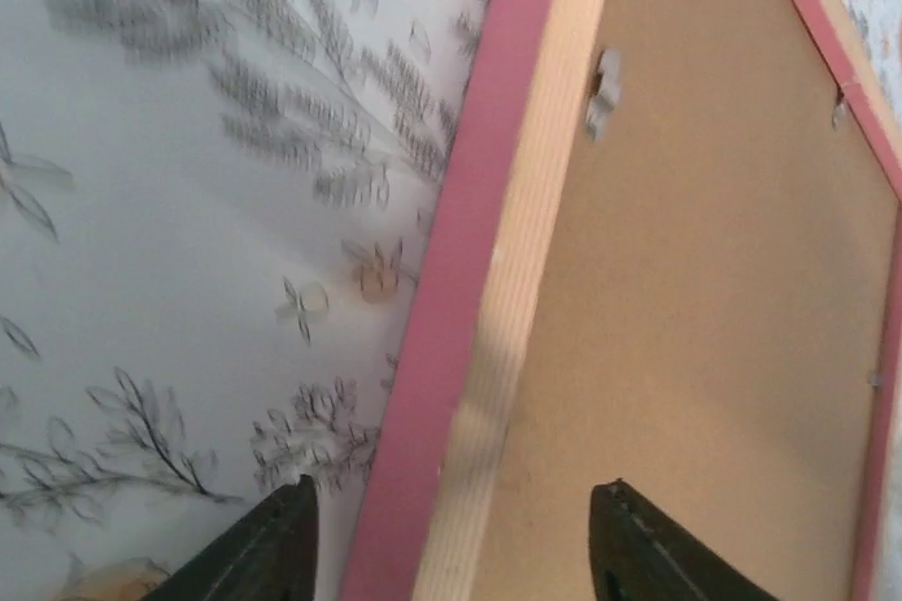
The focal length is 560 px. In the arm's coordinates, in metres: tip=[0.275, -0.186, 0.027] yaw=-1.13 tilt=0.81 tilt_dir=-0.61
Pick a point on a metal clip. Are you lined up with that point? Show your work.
Metal clip: pixel (610, 91)
Spot straight below the gripper: (439, 506)
Offset right in the image ~ 0.062 m
Offset up in the image ~ 0.085 m
Image right, in the arm's axes = (cos(yaw), sin(yaw)) = (cos(-1.13), sin(-1.13)) = (0.427, -0.904)
Image up, in the arm's axes = (-sin(yaw), cos(yaw)) = (0.904, 0.427)
Move = offset right * image right + offset up * image up = 0.062 * (0.427, -0.904) + 0.085 * (0.904, 0.427) = (0.103, -0.020) m
Target = tip + move = (0.275, -0.186) + (0.103, -0.020) = (0.378, -0.206) m
Distance to move = sqrt(0.103**2 + (-0.020)**2) = 0.105 m
Lined up (within 0.02 m)? 0.105 >= 0.02, so no
